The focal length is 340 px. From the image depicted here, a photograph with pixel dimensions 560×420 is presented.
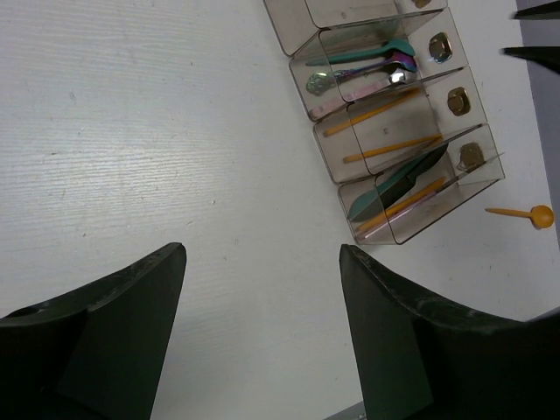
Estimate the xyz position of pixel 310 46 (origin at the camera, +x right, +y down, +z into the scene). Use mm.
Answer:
(38, -172, 353)

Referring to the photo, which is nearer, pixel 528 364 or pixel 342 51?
pixel 528 364

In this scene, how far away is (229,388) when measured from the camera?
0.321 m

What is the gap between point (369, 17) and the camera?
0.462m

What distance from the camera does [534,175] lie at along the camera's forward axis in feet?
2.059

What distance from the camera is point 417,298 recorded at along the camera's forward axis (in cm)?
8.6

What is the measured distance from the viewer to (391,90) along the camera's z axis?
37.9 cm

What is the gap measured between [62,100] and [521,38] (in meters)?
0.794

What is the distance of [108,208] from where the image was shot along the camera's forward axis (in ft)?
0.946

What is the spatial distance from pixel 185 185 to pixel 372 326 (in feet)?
0.830

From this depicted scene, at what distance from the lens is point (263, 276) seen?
34.9 centimetres

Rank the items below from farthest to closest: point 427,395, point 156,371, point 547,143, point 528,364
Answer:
point 547,143
point 156,371
point 427,395
point 528,364

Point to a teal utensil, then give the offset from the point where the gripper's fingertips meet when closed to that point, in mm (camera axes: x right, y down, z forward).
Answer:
(395,178), offset (165, -61, 297)

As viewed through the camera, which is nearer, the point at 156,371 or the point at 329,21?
the point at 156,371

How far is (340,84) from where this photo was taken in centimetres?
42.5

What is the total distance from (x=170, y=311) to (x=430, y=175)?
1.479 feet

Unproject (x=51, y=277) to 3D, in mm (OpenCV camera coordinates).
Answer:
(-173, 50, 264)

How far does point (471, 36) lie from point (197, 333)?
0.635 meters
